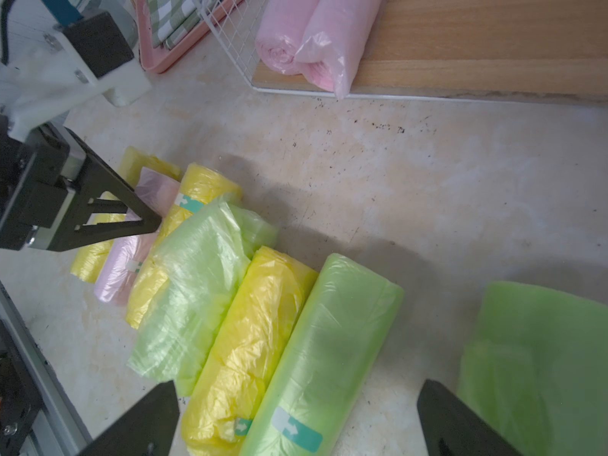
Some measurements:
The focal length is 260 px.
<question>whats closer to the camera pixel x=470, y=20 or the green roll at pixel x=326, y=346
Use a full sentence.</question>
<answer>Of the green roll at pixel x=326, y=346 and pixel x=470, y=20, the one nearer the lens is the green roll at pixel x=326, y=346.</answer>
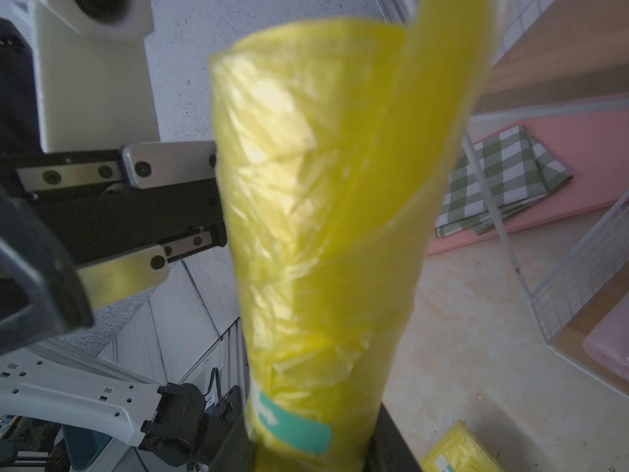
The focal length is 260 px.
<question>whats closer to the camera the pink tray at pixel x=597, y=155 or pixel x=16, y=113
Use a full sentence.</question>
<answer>Of pixel x=16, y=113 and the pink tray at pixel x=597, y=155, the one nearer the lens is pixel x=16, y=113.</answer>
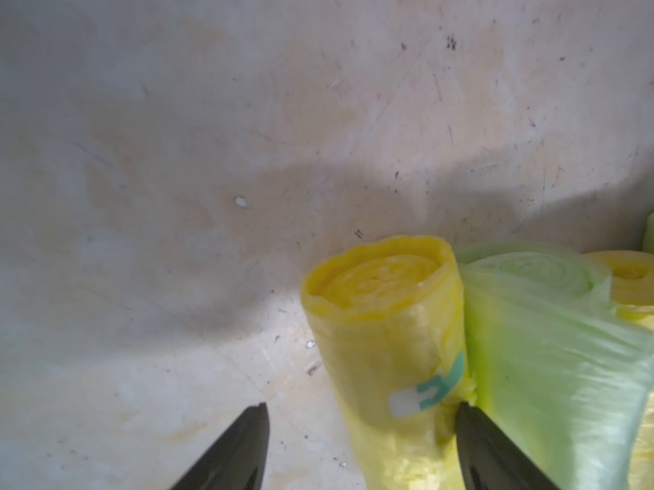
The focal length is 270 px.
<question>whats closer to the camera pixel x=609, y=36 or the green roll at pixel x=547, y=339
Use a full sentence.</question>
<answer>Of the green roll at pixel x=547, y=339 and pixel x=609, y=36, the one nearer the lens is the green roll at pixel x=547, y=339.</answer>
